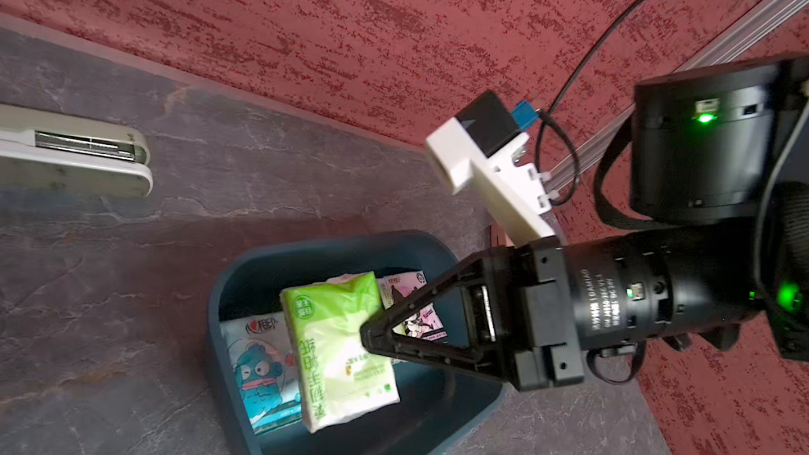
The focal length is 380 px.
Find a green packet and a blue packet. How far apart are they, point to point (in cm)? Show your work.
Green packet: pixel (341, 353), depth ≈ 24.4 cm
Blue packet: pixel (260, 371), depth ≈ 24.4 cm
Offset in the image plane ≈ 5.3 cm
Depth offset = 24.4 - 24.4 = 0.0 cm
Straight-line distance = sqrt(offset in the image plane^2 + depth offset^2) = sqrt(5.3^2 + 0.0^2) = 5.3 cm
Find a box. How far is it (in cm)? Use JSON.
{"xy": [231, 324], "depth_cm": 24.8}
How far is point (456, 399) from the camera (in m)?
0.359
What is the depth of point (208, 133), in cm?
34.4
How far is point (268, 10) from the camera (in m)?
0.362
